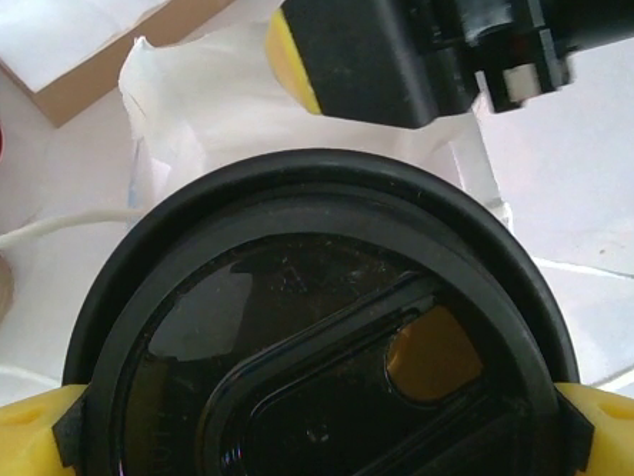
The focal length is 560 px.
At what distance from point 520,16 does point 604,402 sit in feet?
0.301

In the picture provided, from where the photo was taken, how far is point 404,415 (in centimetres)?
8.7

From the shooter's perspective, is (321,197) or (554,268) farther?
(554,268)

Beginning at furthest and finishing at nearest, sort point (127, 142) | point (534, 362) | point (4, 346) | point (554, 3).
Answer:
1. point (127, 142)
2. point (4, 346)
3. point (554, 3)
4. point (534, 362)

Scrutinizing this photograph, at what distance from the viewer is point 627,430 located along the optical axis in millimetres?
73

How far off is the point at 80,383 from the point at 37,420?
1.3 cm

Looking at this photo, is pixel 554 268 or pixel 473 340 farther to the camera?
pixel 554 268

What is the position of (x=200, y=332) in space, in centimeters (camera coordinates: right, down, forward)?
(-1.8, 1.4, 8.6)

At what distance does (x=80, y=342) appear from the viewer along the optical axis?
3.66 inches

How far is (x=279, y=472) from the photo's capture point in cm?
8.7

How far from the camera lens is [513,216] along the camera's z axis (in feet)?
1.593

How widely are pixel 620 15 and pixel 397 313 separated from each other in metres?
0.115

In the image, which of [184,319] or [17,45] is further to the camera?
[17,45]

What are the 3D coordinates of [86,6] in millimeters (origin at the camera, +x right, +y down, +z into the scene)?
(-192, -193, 453)

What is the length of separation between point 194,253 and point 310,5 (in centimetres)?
10.7

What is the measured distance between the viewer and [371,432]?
88 millimetres

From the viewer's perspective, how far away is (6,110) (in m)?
0.470

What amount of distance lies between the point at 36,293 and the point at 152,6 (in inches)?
9.85

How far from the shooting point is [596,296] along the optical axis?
1.556ft

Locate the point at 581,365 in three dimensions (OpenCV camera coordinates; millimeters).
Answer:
(214, 102, 459)

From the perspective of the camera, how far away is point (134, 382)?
0.084 m

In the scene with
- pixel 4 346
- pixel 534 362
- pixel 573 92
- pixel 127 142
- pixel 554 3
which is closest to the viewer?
pixel 534 362
